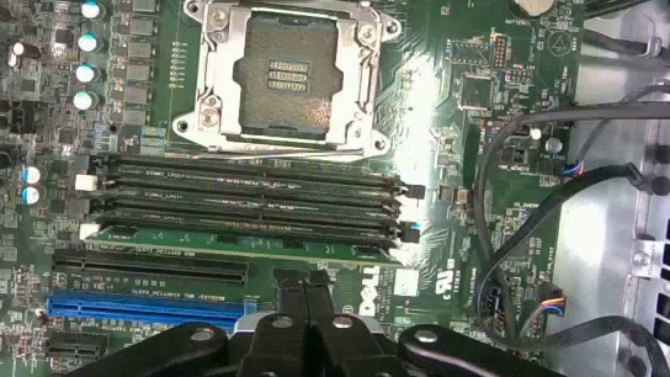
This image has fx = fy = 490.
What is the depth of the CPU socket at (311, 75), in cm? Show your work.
True size ≈ 8.6 cm
Opposite edges: (198, 72), (377, 77)
Apparent size = sqrt((377 - 198)^2 + (77 - 72)^2) = 179 px
Distance from the camera = focal length * true size / apparent size = 490 * 8.6 / 179 = 23.5 cm
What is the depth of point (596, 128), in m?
0.240
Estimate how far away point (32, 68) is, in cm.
22.9
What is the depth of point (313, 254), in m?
0.230
